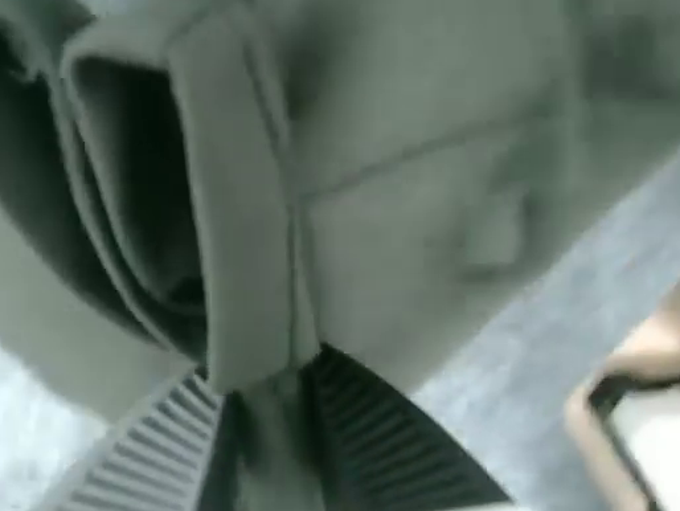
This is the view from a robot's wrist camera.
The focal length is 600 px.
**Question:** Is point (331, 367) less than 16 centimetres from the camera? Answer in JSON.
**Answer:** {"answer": true}

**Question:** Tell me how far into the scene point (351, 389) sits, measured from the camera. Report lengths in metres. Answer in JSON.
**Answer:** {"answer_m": 0.110}

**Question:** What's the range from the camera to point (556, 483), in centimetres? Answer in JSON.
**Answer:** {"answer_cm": 21.8}

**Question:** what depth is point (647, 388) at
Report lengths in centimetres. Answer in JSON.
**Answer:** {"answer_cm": 19.1}

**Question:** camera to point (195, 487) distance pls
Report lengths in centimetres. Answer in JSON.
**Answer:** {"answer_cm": 8.5}

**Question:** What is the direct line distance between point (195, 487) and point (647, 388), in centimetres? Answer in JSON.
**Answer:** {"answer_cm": 15.6}

